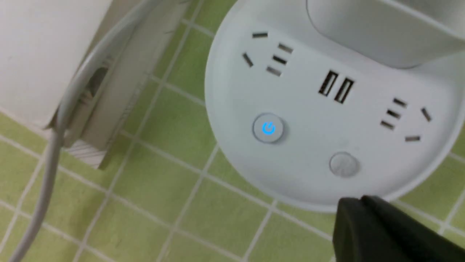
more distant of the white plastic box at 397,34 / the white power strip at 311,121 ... The white power strip.
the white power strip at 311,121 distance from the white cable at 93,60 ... 114 millimetres.
